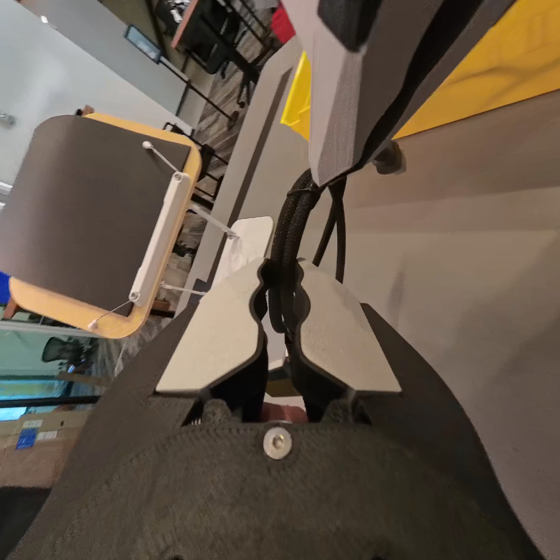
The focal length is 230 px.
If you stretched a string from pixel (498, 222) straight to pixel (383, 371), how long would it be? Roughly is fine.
9 inches
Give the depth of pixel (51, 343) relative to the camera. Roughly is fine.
195 inches
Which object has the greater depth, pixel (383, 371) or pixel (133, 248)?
pixel (133, 248)
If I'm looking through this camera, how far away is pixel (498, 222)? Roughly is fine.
8 inches
